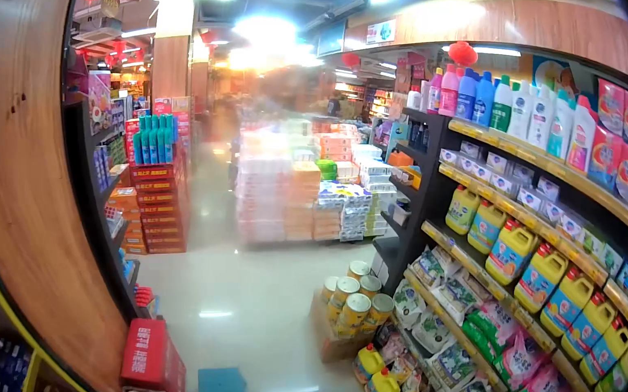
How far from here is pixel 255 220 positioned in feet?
7.252

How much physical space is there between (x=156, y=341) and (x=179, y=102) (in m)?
3.343

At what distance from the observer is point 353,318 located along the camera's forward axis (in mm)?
1376

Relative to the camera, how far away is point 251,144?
223.5 cm

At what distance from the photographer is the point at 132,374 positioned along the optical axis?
650 mm

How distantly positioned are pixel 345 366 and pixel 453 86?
170.7 cm

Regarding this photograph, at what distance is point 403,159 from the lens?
511.7 cm

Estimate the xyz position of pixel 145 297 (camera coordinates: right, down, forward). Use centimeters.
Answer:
(-89.5, 54.9, 104.9)

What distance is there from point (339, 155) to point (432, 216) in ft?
6.145

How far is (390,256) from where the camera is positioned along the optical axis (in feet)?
4.517

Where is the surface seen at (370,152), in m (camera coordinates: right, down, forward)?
(0.677, -0.522, 2.911)

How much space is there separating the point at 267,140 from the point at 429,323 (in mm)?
1994

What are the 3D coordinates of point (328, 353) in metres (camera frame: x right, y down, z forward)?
(0.117, 1.024, 1.406)

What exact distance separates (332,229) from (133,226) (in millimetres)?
2067

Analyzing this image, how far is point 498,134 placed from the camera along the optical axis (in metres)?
0.761

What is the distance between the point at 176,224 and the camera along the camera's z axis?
205.5cm

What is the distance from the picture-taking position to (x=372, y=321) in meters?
1.324

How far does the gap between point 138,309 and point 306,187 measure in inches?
66.77
